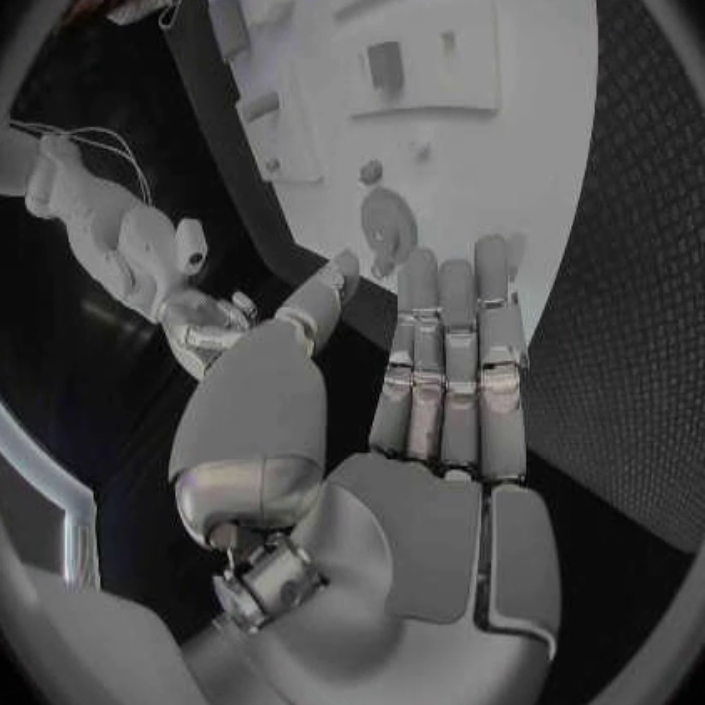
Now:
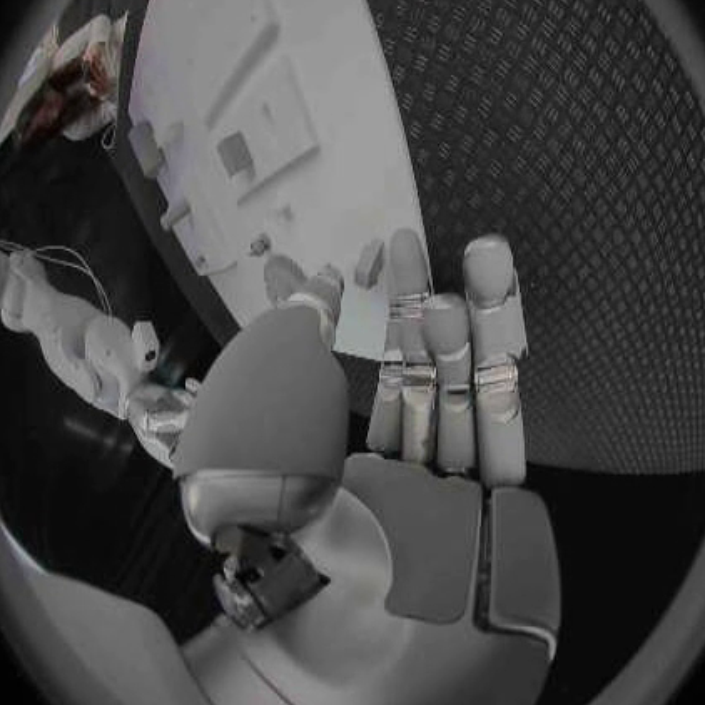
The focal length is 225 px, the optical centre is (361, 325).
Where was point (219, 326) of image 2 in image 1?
[267, 236]
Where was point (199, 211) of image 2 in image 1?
[288, 111]
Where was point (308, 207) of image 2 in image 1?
[453, 160]
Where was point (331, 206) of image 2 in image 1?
[483, 172]
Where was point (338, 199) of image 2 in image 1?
[494, 170]
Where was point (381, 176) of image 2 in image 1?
[550, 177]
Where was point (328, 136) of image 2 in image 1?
[511, 107]
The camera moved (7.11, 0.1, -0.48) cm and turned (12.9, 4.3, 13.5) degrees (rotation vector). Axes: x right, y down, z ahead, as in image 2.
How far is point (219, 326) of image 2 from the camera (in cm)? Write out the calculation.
Match in image 1: (267, 236)
Lens distortion: too large to triangulate
Depth ≈ 48.6 cm
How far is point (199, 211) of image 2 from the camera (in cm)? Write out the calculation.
Match in image 1: (288, 111)
Lens distortion: too large to triangulate
Depth ≈ 20.8 cm
